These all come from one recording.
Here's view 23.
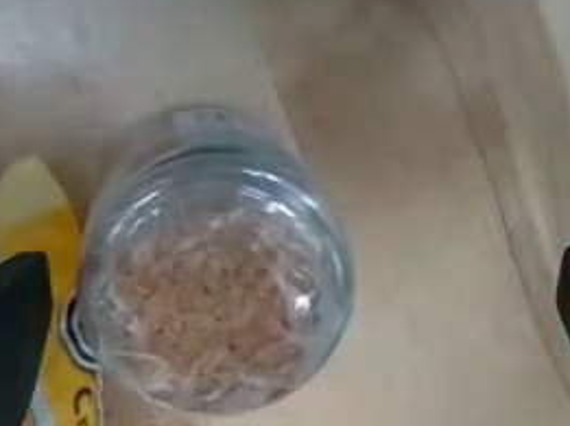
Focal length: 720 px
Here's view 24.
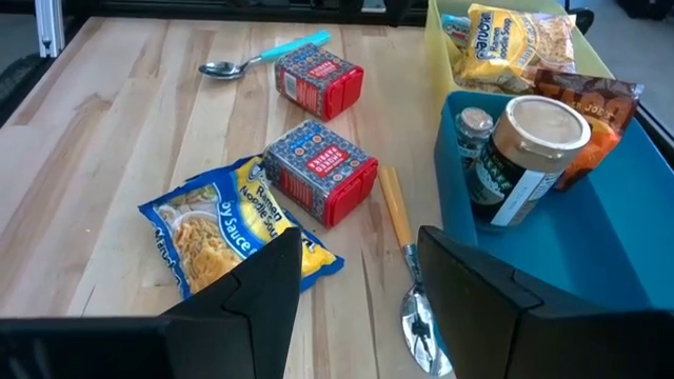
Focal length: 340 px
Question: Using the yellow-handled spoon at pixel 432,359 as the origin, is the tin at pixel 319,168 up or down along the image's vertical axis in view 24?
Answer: up

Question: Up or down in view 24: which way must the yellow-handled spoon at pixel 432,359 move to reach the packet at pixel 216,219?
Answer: up

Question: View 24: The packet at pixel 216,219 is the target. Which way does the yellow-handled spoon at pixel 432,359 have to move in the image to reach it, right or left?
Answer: left

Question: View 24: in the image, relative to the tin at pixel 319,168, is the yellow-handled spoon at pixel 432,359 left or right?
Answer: right

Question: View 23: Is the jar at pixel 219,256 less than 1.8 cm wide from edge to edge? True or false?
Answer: False.

